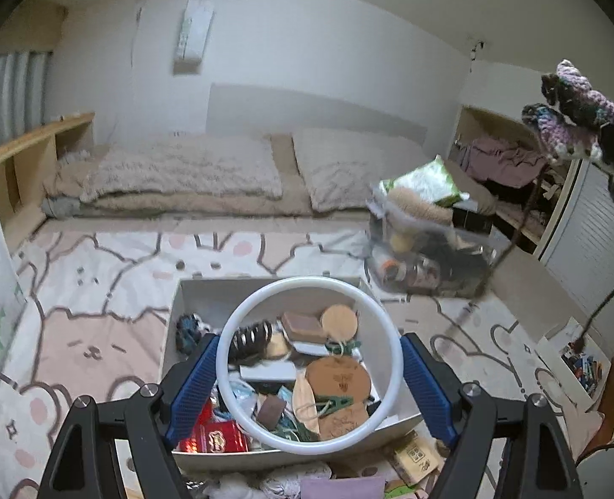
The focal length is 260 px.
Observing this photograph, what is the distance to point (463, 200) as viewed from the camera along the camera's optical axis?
515 millimetres

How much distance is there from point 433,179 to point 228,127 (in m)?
0.913

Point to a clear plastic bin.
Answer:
(429, 257)

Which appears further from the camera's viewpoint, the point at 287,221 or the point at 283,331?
the point at 287,221

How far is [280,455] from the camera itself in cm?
19.2

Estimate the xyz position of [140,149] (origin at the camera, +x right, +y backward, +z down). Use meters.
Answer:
(-0.550, -0.690, -0.343)

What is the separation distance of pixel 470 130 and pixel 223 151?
1.500 meters

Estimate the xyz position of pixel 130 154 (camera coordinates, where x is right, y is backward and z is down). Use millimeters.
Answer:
(-558, -650, -312)

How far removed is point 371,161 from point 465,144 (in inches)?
34.80

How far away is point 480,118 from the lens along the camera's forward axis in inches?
49.93

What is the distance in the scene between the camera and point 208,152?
818mm

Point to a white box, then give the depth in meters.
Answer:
(192, 299), 0.388 meters

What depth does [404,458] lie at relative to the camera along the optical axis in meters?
0.247

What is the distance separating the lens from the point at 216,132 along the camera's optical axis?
3.429 ft

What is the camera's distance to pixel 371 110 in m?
1.180

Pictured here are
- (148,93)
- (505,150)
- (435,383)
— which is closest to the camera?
(435,383)

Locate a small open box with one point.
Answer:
[577,363]

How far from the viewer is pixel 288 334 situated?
395 millimetres

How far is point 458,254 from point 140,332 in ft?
2.340

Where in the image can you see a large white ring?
[311, 282]

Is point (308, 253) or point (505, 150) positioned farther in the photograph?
point (505, 150)
